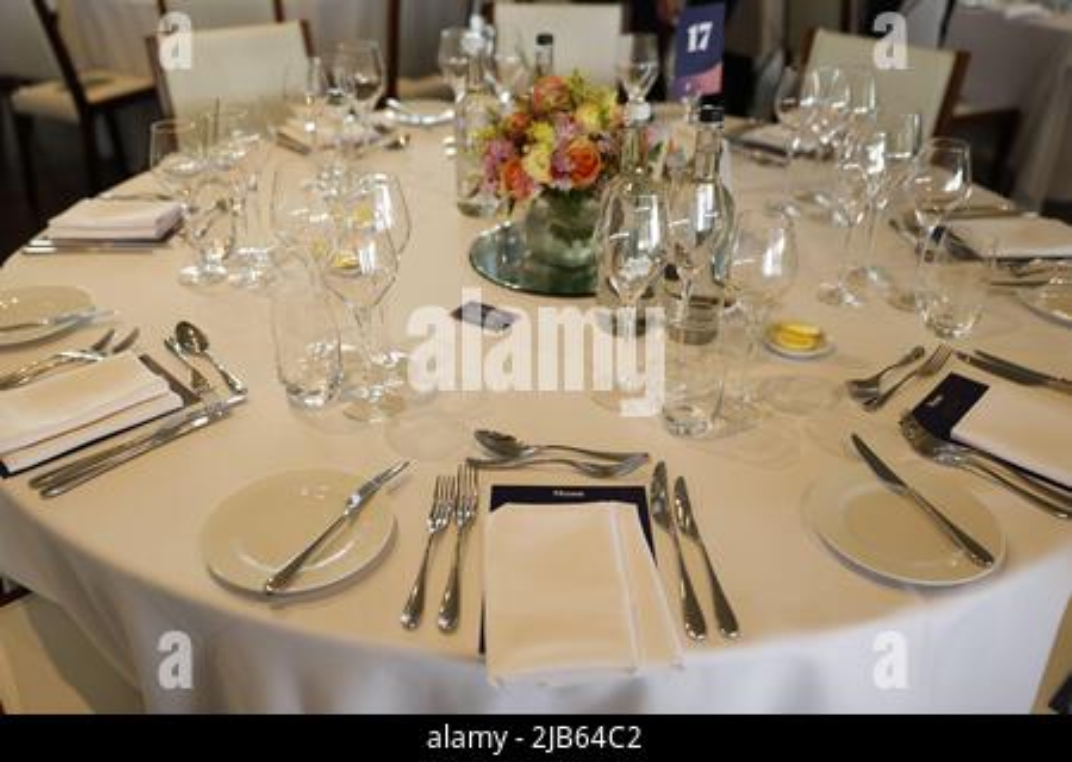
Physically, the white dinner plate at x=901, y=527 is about 0.2m in length.
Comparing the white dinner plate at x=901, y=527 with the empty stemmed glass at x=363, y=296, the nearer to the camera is the white dinner plate.
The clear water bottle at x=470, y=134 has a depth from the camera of 1.8m.
